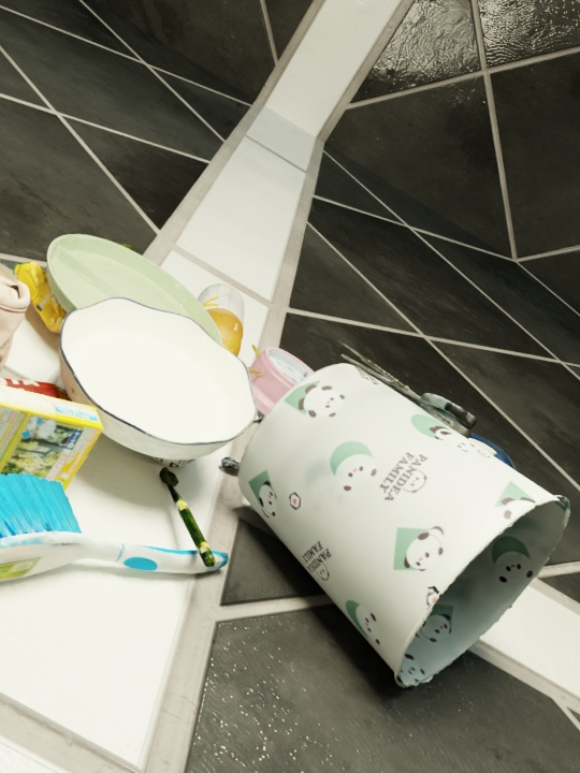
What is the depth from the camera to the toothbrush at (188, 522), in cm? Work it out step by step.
Edges: (162, 466), (214, 567)
Real span across the line of sight ≈ 10.6 cm
Span in the image = √((214 - 162)² + (567 - 466)²) = 114 px
Focal length ≈ 990 px
Depth = focal length × real span / span in the image = 990 × 10.6 / 114 = 92.1 cm
